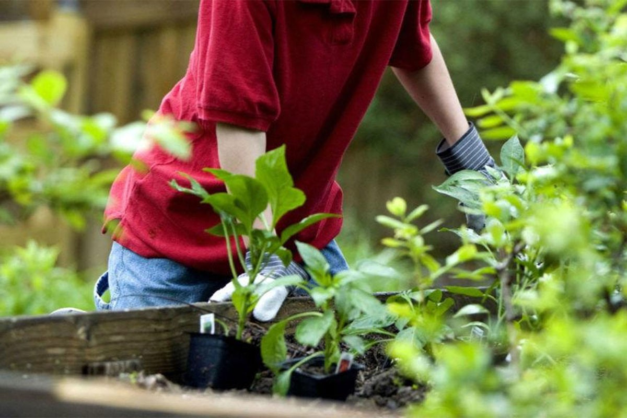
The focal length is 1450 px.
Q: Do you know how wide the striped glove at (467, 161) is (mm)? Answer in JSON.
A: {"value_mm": 82}
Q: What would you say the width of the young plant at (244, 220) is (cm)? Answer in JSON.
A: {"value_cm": 22.2}
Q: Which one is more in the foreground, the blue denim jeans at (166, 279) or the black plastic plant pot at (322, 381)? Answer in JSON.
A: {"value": "black plastic plant pot"}
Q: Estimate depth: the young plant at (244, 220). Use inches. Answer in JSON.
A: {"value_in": 75.6}
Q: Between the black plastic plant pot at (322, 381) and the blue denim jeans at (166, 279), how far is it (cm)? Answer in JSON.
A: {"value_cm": 51.6}
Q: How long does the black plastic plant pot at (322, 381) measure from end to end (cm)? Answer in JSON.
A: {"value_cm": 8.4}
